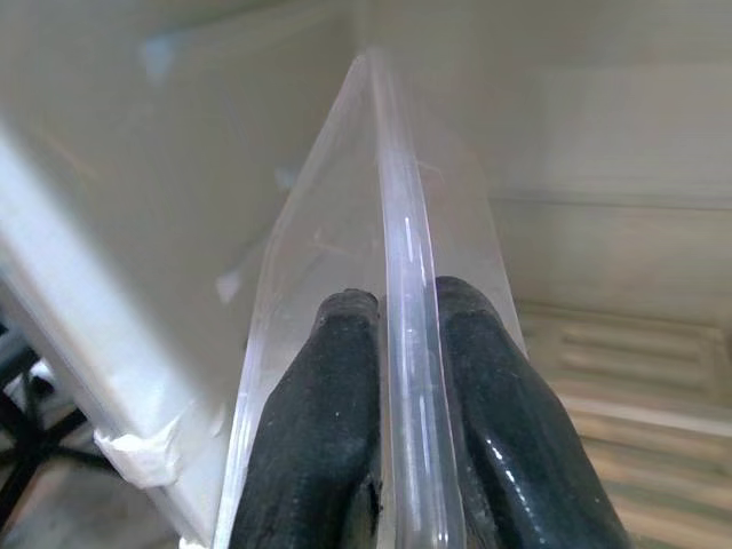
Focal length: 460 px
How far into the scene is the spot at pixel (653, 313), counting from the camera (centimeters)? approximately 45.3 centimeters
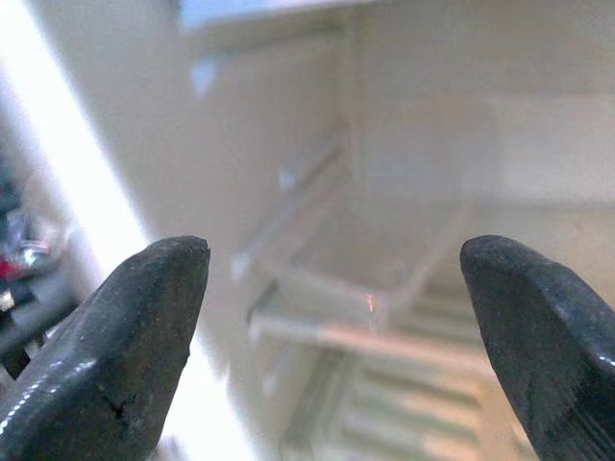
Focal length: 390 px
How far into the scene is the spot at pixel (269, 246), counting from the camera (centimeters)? approximately 29.1 centimeters
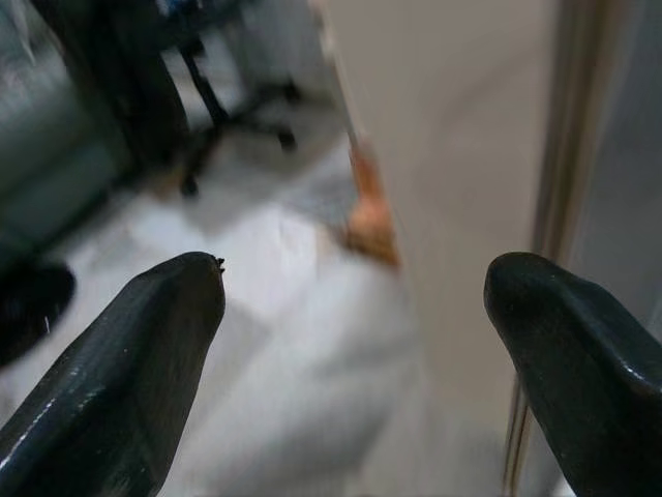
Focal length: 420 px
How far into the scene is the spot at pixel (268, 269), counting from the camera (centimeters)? approximately 103.4 centimeters
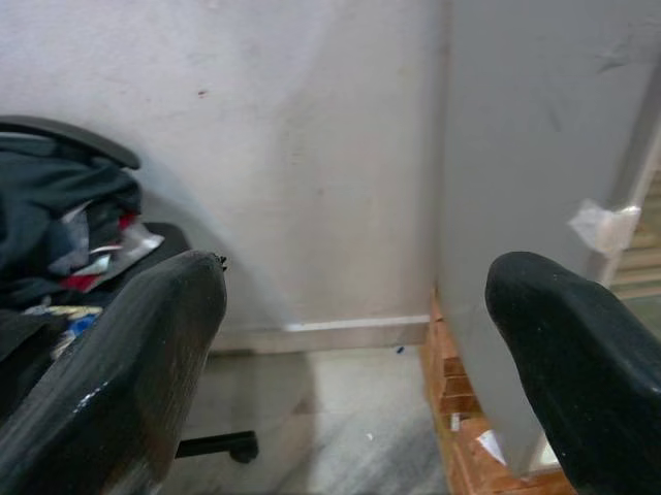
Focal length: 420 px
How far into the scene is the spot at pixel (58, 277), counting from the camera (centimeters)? approximately 56.3 centimeters
